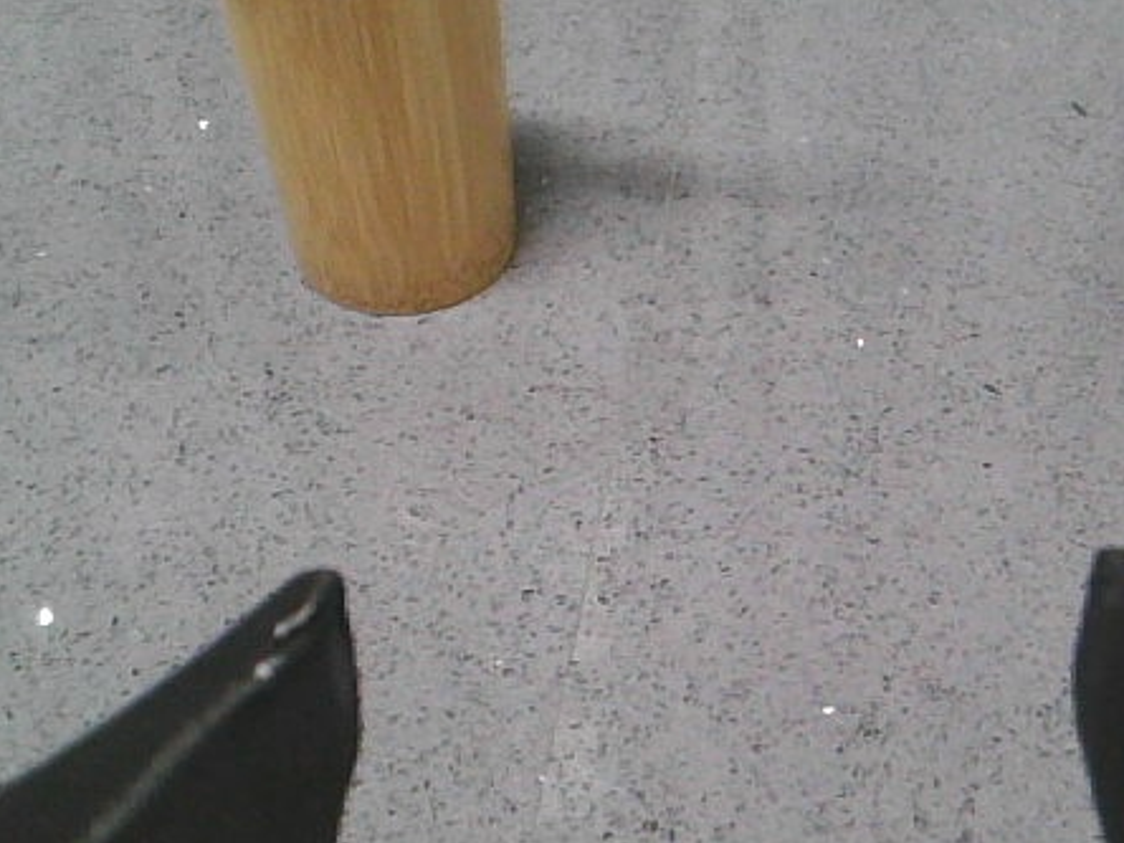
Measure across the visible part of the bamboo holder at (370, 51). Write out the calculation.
Real size ≈ 7.5 cm
Opposite edges: (259, 117), (500, 47)
Apparent size = √((500 - 259)² + (117 - 47)²) = 251 px
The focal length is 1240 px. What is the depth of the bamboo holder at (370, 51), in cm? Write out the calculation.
Distance from the camera = focal length × real size / apparent size = 1240 × 7.5 / 251 = 37.1 cm
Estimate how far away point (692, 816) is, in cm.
31.7
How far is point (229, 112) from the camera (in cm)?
50.8
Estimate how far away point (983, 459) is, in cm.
40.4
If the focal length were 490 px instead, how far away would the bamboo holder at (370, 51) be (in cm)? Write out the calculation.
Distance from the camera = focal length × real size / apparent size = 490 × 7.5 / 251 = 14.6 cm
